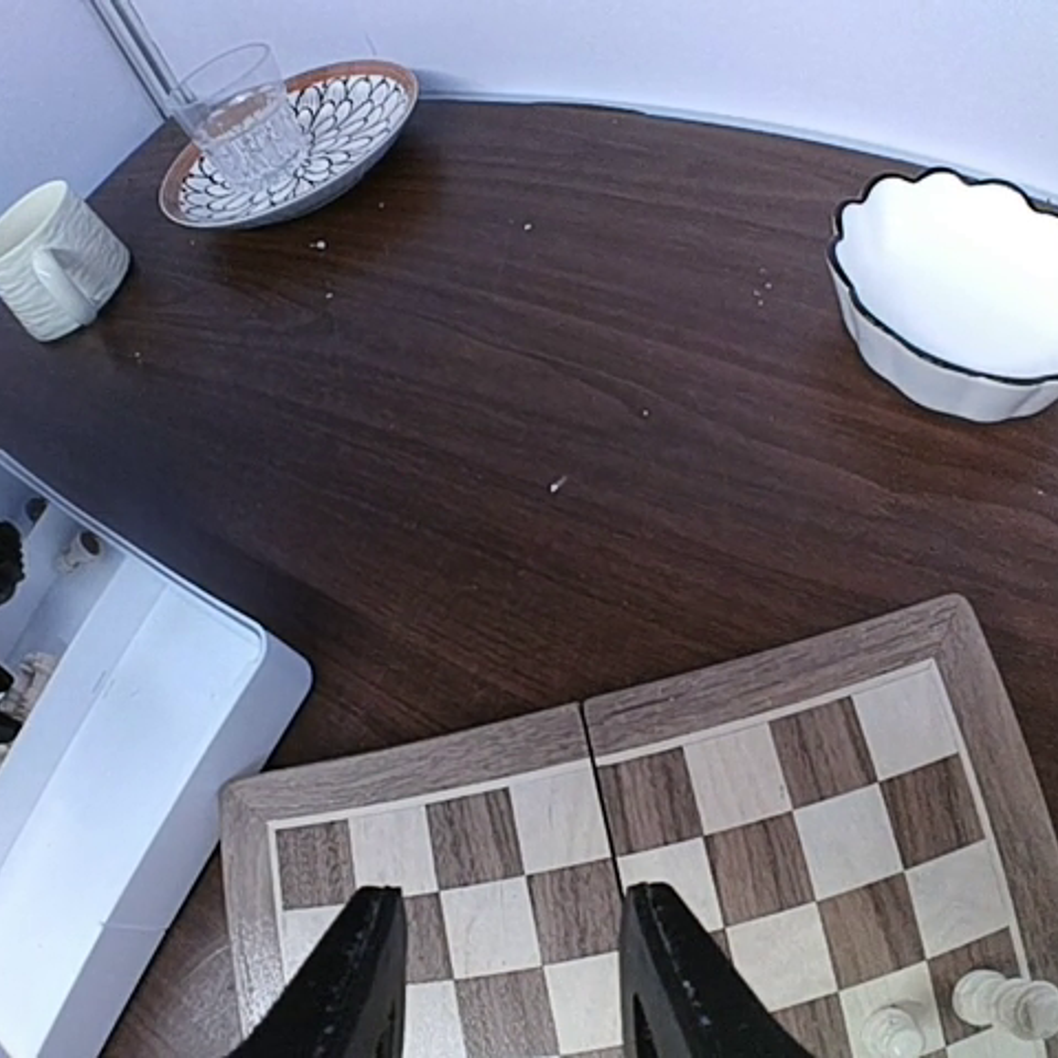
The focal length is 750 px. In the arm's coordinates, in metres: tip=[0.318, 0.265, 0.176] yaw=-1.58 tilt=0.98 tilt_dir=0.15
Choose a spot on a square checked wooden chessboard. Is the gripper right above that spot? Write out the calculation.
Square checked wooden chessboard: pixel (829, 792)
Spot straight below the gripper: (621, 926)
Gap right in the image ~ 0.070 m
Gap up in the image ~ 0.036 m
Image right, in the arm's axes = (cos(yaw), sin(yaw)) = (cos(-1.58), sin(-1.58)) = (-0.009, -1.000)
Image up, in the arm's axes = (-sin(yaw), cos(yaw)) = (1.000, -0.009)
Move = gap right * image right + gap up * image up = 0.070 * (-0.009, -1.000) + 0.036 * (1.000, -0.009) = (0.035, -0.070) m
New position = tip + move = (0.318, 0.265) + (0.035, -0.070) = (0.353, 0.195) m
Distance to move = sqrt(0.035**2 + (-0.070)**2) = 0.078 m
Lined up (within 0.02 m)? 0.078 >= 0.02, so no
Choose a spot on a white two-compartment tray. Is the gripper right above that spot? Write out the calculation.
White two-compartment tray: pixel (173, 695)
Spot straight below the gripper: (621, 926)
Gap right in the image ~ -0.195 m
Gap up in the image ~ 0.097 m
Image right, in the arm's axes = (cos(yaw), sin(yaw)) = (cos(-1.58), sin(-1.58)) = (-0.009, -1.000)
Image up, in the arm's axes = (-sin(yaw), cos(yaw)) = (1.000, -0.009)
Move = gap right * image right + gap up * image up = -0.195 * (-0.009, -1.000) + 0.097 * (1.000, -0.009) = (0.099, 0.194) m
New position = tip + move = (0.318, 0.265) + (0.099, 0.194) = (0.417, 0.459) m
Distance to move = sqrt(0.099**2 + 0.194**2) = 0.218 m
Lined up (within 0.02 m)? 0.218 >= 0.02, so no
